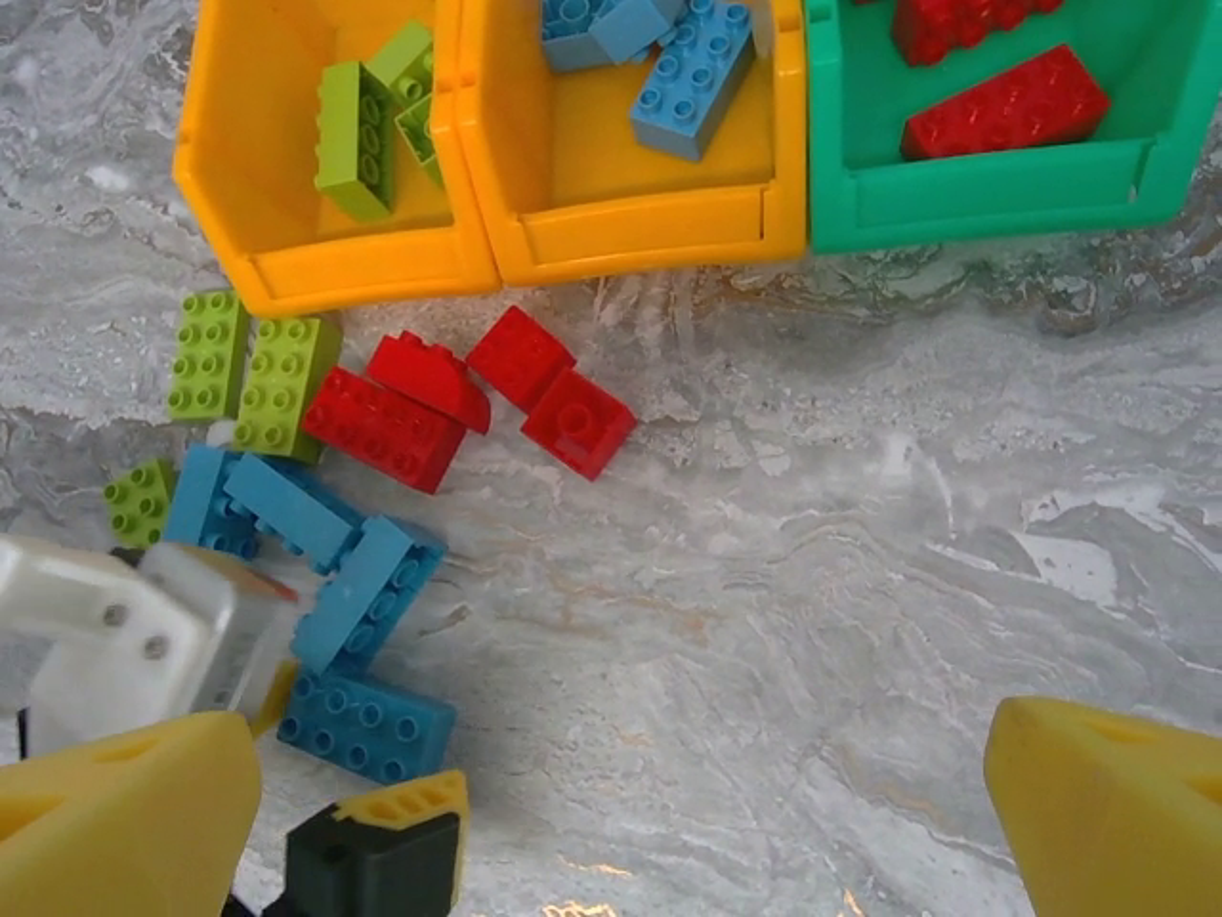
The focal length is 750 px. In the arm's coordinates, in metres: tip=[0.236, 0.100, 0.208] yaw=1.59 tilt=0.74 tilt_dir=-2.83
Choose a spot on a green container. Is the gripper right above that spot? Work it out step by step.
Green container: pixel (1152, 52)
Spot straight below the gripper: (752, 684)
Error right in the image: about 0.147 m
Error up in the image: about 0.199 m
Image right, in the arm's axes = (cos(yaw), sin(yaw)) = (cos(1.59), sin(1.59)) = (-0.019, 1.000)
Image up, in the arm's axes = (-sin(yaw), cos(yaw)) = (-1.000, -0.019)
Move = error right * image right + error up * image up = 0.147 * (-0.019, 1.000) + 0.199 * (-1.000, -0.019) = (-0.202, 0.143) m
Target = tip + move = (0.236, 0.100) + (-0.202, 0.143) = (0.034, 0.243) m
Length of the move = sqrt((-0.202)^2 + 0.143^2) = 0.247 m
Lined up (within 0.02 m)? 0.247 >= 0.02, so no
